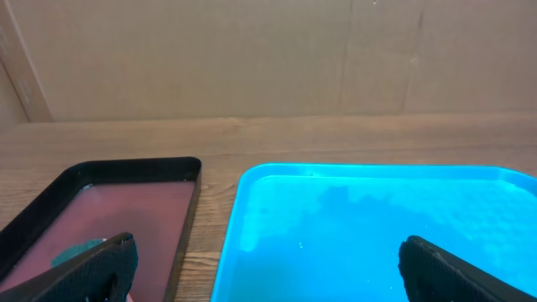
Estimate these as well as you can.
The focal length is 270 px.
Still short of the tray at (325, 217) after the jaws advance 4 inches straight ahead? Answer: Yes
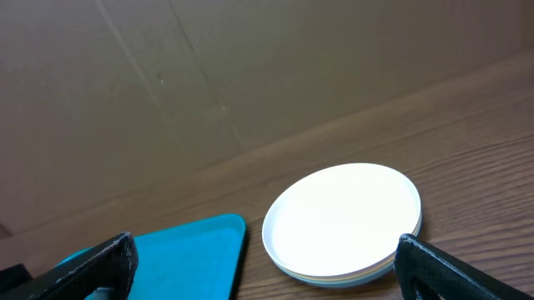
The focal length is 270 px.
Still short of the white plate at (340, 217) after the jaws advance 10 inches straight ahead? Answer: No
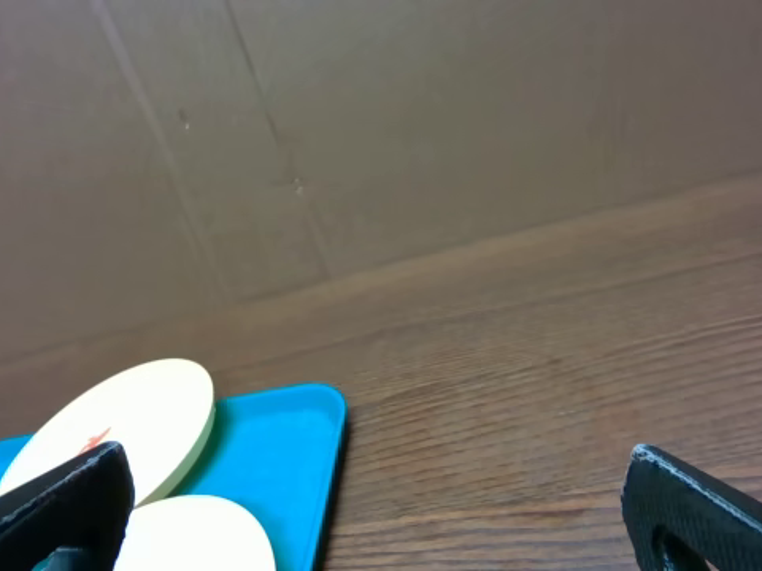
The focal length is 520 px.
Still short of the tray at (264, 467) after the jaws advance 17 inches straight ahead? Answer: No
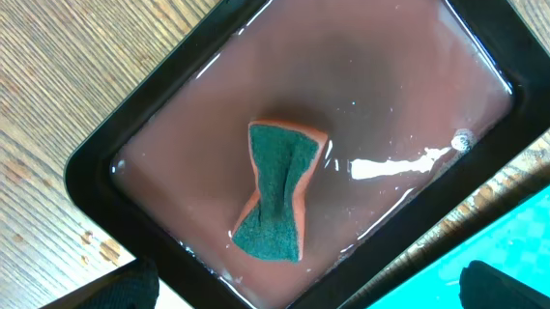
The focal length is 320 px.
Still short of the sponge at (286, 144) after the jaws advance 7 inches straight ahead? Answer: No
